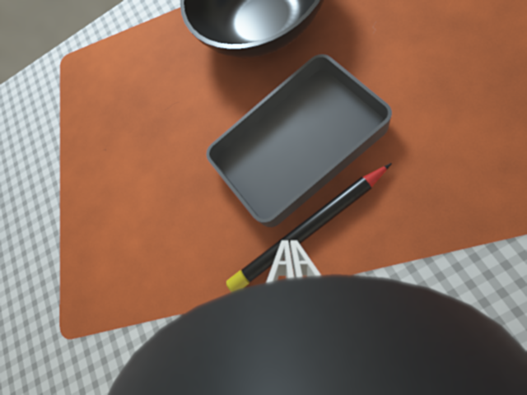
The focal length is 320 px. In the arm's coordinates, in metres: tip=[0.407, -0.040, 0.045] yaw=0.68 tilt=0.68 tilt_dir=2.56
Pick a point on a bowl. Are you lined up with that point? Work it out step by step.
Bowl: pixel (248, 24)
Where the gripper would land if lowered straight down: (307, 259)
Error right in the picture ≈ -0.041 m
Error up in the picture ≈ 0.193 m
Picture right, in the arm's axes = (cos(yaw), sin(yaw)) = (cos(0.68), sin(0.68)) = (0.778, 0.629)
Picture up, in the arm's axes = (-sin(yaw), cos(yaw)) = (-0.629, 0.778)
Move = error right * picture right + error up * picture up = -0.041 * (0.778, 0.629) + 0.193 * (-0.629, 0.778) = (-0.153, 0.124) m
New position = tip + move = (0.407, -0.040) + (-0.153, 0.124) = (0.254, 0.084) m
Length of the move = sqrt((-0.153)^2 + 0.124^2) = 0.197 m
Lined up (within 0.02 m)? 0.197 >= 0.02, so no
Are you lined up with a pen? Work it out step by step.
Pen: pixel (306, 228)
Where the gripper would land if lowered straight down: (307, 259)
Error right in the picture ≈ 0.001 m
Error up in the picture ≈ 0.019 m
Picture right, in the arm's axes = (cos(yaw), sin(yaw)) = (cos(0.68), sin(0.68)) = (0.778, 0.629)
Picture up, in the arm's axes = (-sin(yaw), cos(yaw)) = (-0.629, 0.778)
Move = error right * picture right + error up * picture up = 0.001 * (0.778, 0.629) + 0.019 * (-0.629, 0.778) = (-0.011, 0.015) m
New position = tip + move = (0.407, -0.040) + (-0.011, 0.015) = (0.396, -0.025) m
Length of the move = sqrt((-0.011)^2 + 0.015^2) = 0.019 m
Lined up (within 0.02 m)? 0.019 < 0.02, so yes
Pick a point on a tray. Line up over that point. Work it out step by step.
Tray: pixel (298, 139)
Where the gripper would land if lowered straight down: (307, 259)
Error right in the picture ≈ -0.003 m
Error up in the picture ≈ 0.084 m
Picture right, in the arm's axes = (cos(yaw), sin(yaw)) = (cos(0.68), sin(0.68)) = (0.778, 0.629)
Picture up, in the arm's axes = (-sin(yaw), cos(yaw)) = (-0.629, 0.778)
Move = error right * picture right + error up * picture up = -0.003 * (0.778, 0.629) + 0.084 * (-0.629, 0.778) = (-0.055, 0.063) m
New position = tip + move = (0.407, -0.040) + (-0.055, 0.063) = (0.352, 0.023) m
Length of the move = sqrt((-0.055)^2 + 0.063^2) = 0.084 m
Lined up to begin with (within 0.02 m)? 0.084 >= 0.02, so no
